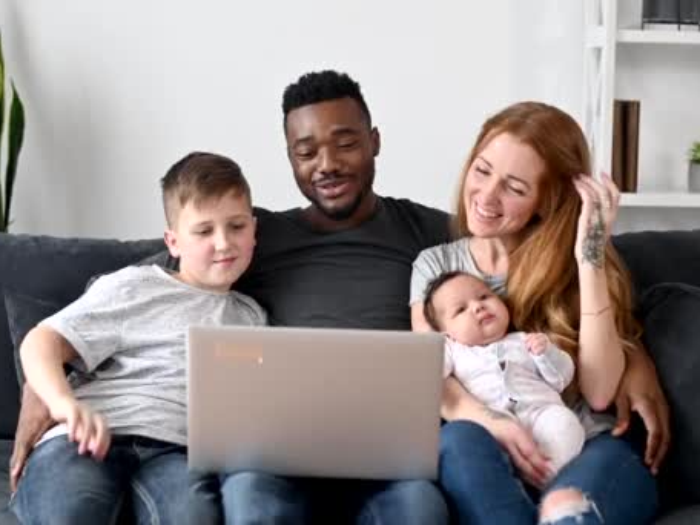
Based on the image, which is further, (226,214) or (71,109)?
(71,109)

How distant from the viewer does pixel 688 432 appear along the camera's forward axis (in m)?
2.18

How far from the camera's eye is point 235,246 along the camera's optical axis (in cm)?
228

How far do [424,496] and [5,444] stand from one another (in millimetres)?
917

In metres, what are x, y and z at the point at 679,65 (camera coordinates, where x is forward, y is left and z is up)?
(3.71, -0.94, 0.56)

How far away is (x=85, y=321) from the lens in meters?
2.21

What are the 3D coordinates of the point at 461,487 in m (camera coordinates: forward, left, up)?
(1.97, -0.17, -0.34)

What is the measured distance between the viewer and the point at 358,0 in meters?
3.69

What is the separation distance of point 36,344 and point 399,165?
1.77 meters

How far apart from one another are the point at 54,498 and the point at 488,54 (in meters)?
2.16

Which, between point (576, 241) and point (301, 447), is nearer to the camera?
point (301, 447)

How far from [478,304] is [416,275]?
0.20 metres

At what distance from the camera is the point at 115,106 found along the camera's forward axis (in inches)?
147

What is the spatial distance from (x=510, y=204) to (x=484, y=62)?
4.84ft

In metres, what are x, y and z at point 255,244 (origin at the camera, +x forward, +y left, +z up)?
(2.48, 0.18, 0.03)

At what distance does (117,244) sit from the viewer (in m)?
2.54

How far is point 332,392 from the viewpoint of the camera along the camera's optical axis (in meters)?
1.86

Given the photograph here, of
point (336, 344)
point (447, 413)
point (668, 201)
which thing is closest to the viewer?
point (336, 344)

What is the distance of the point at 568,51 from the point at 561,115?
4.63ft

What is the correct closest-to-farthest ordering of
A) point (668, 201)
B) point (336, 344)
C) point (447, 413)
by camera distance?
point (336, 344), point (447, 413), point (668, 201)

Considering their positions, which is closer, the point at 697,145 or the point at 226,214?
the point at 226,214

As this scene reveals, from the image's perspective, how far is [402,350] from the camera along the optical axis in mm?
1838

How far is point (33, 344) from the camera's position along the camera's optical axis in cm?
213
